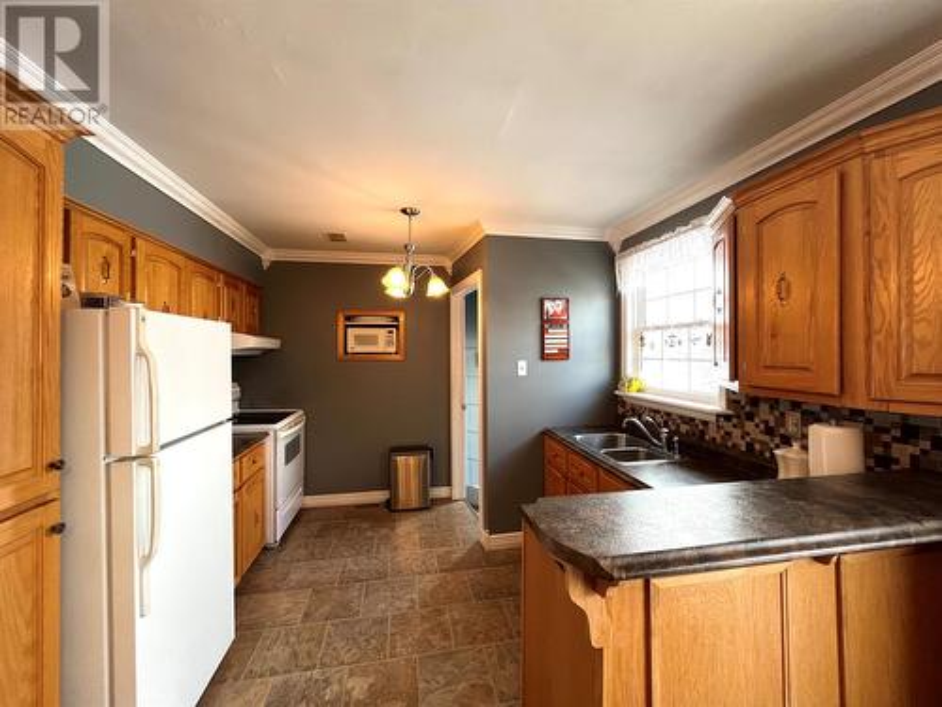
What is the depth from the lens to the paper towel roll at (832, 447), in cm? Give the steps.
Edge pixels: (807, 449), (864, 449)
Physical size parallel to the image plane ≈ 20.9 cm
Size in the image = 864 − 807 = 57 px
Focal length ≈ 410 px
Distance from the camera = focal length × physical size ÷ size in the image = 410 × 20.9 ÷ 57 = 150.3 cm
